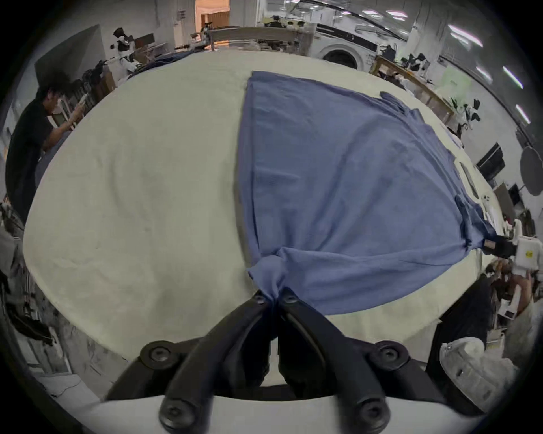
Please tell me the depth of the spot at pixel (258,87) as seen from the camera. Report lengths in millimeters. 244
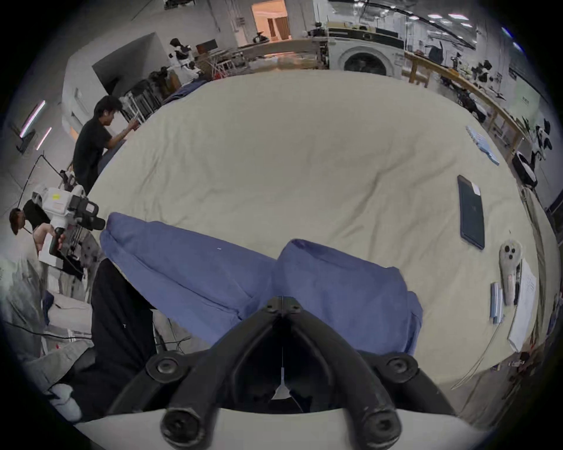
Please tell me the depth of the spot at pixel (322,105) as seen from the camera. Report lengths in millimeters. 389
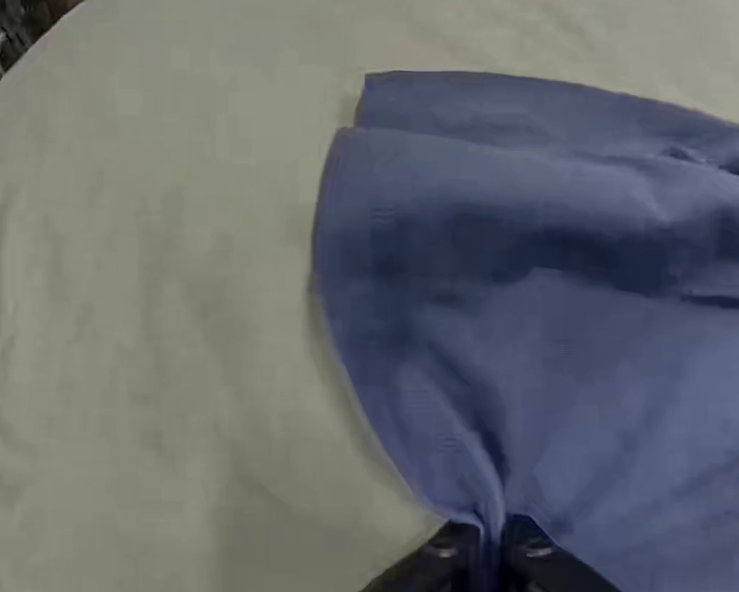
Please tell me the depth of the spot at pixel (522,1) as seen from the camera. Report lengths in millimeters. 227
